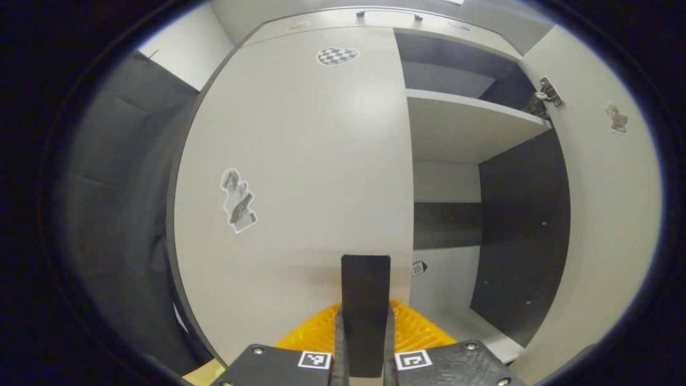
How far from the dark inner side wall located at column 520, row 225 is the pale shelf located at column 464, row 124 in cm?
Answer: Straight line: 23.9 centimetres.
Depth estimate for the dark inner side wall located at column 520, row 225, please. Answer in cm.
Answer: Estimated at 25.7 centimetres.
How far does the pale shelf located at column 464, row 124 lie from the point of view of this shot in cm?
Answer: Roughly 22.6 centimetres.
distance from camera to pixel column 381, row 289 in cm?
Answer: About 10.6 centimetres from the camera.
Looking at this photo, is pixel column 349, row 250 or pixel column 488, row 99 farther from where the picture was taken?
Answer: pixel column 488, row 99
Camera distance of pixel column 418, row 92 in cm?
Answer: It's 17.5 centimetres away.
